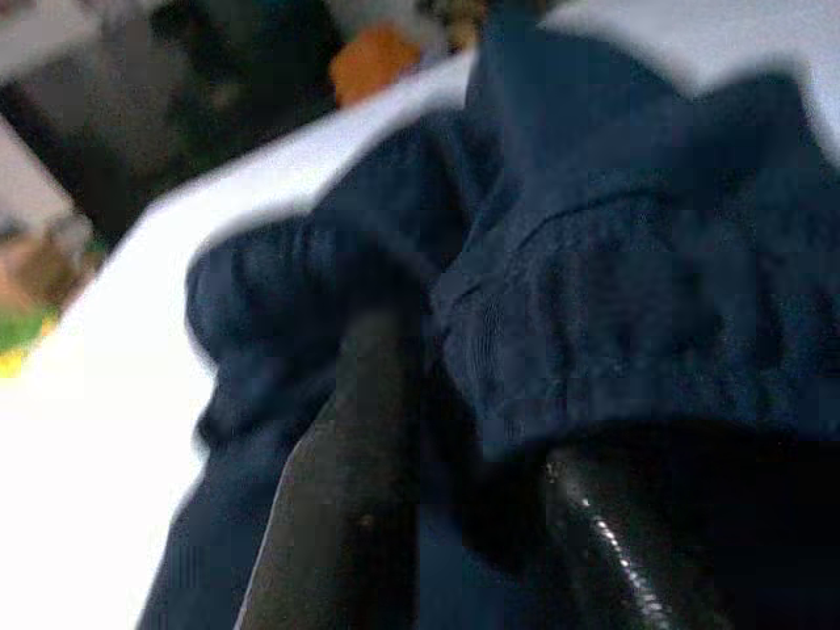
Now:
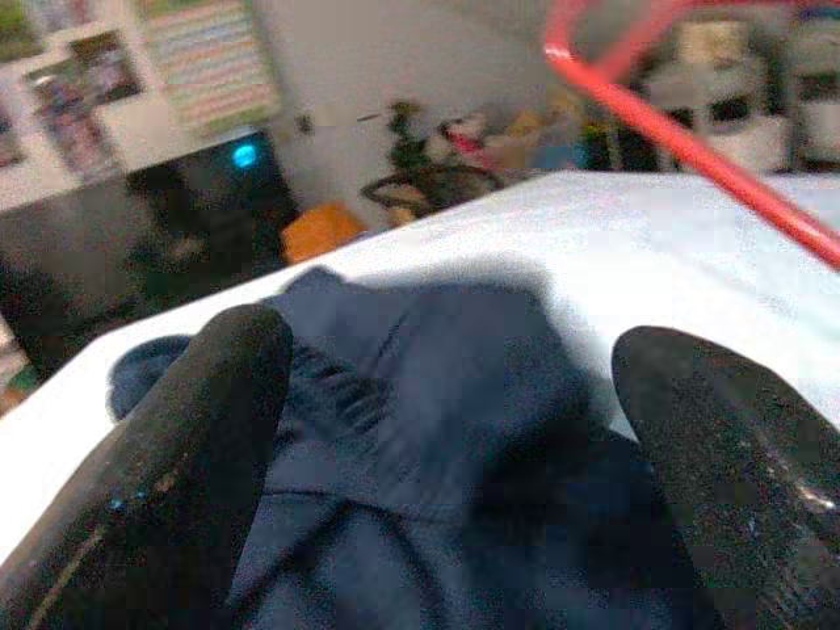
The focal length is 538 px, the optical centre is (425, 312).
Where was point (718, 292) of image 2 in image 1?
out of view
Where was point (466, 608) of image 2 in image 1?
out of view
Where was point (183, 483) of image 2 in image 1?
on the gripper
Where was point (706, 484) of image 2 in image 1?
on the gripper
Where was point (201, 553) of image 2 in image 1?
on the gripper
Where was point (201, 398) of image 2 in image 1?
on the gripper
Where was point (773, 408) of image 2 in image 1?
on the gripper
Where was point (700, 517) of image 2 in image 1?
on the gripper
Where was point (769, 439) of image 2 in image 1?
on the gripper
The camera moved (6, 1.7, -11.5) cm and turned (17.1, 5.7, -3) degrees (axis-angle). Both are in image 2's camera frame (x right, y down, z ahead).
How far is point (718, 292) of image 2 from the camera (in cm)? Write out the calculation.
Same point in image 1: out of view, so can't triangulate
Estimated depth: about 30.3 cm
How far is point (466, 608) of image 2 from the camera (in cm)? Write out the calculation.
Same point in image 1: out of view, so can't triangulate
Estimated depth: about 13.6 cm
